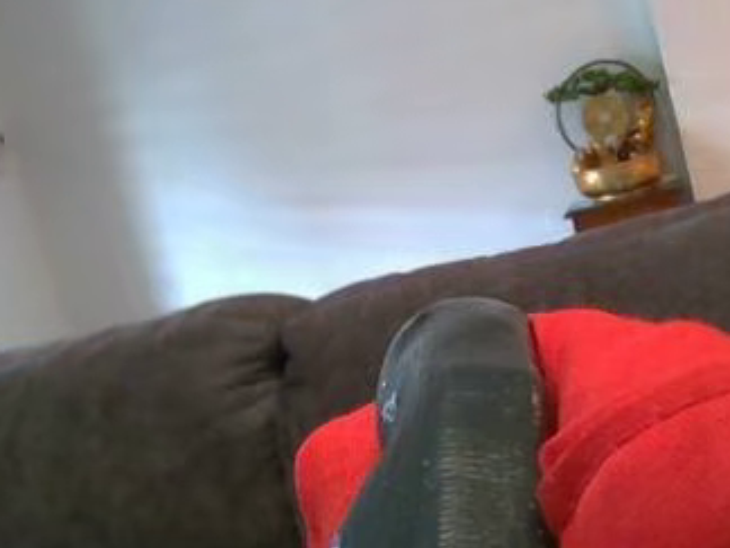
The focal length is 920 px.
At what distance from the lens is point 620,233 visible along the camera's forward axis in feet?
1.879

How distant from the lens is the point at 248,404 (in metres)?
0.649

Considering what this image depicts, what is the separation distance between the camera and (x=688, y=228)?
546 millimetres

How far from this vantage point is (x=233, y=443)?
2.108ft

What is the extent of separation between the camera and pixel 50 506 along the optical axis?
66.7 cm

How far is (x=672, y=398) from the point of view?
5.9 centimetres

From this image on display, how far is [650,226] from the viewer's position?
564 mm

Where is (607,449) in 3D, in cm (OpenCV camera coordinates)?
(1.6, 1.2, 5.9)

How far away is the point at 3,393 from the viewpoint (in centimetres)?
71.9

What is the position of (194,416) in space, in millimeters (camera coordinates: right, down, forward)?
(-116, 98, 655)

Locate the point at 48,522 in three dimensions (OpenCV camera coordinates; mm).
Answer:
(-218, 173, 666)

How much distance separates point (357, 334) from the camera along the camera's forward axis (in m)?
0.616

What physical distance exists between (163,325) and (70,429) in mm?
98
